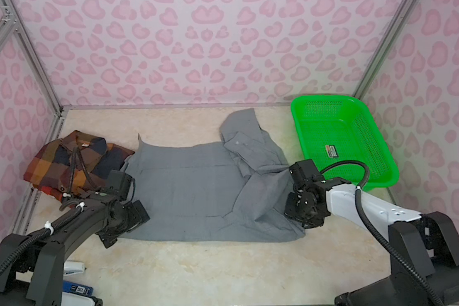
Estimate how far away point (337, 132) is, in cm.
115.2
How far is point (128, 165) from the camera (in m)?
0.96
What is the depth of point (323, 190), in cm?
65.6
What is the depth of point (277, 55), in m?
1.09
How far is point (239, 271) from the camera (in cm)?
83.9
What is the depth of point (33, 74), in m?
1.09
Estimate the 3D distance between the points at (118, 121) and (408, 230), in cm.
96.6
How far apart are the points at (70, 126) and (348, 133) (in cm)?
103.8
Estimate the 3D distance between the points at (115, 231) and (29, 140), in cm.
51.3
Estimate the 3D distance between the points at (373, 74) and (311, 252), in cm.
67.7
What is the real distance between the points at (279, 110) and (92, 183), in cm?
76.0
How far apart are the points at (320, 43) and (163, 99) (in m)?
0.61
